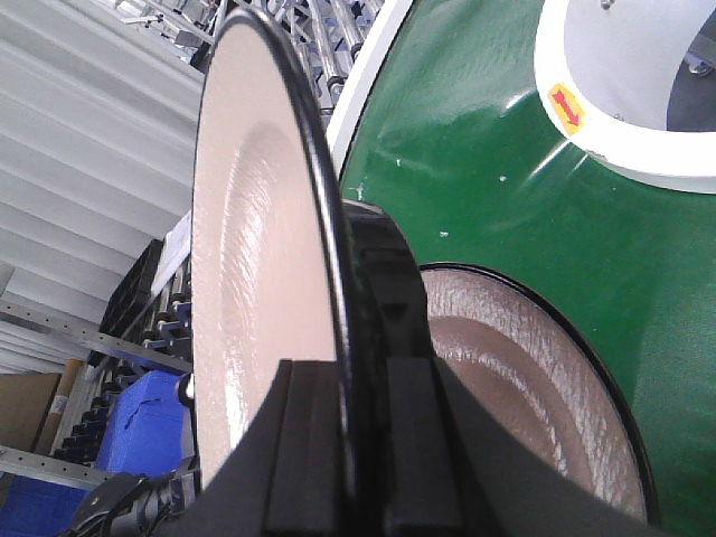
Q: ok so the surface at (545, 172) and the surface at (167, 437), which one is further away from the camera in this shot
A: the surface at (167, 437)
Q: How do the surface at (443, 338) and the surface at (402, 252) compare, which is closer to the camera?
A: the surface at (402, 252)
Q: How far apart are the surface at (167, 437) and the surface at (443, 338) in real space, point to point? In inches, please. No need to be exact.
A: 57 in
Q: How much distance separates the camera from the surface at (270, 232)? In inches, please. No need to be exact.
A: 9 in
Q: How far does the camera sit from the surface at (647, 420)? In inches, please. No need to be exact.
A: 17 in
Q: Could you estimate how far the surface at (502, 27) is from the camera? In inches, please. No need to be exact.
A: 34 in
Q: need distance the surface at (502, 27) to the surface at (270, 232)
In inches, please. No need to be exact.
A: 30 in
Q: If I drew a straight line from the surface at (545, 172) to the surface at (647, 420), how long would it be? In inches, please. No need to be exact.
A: 12 in
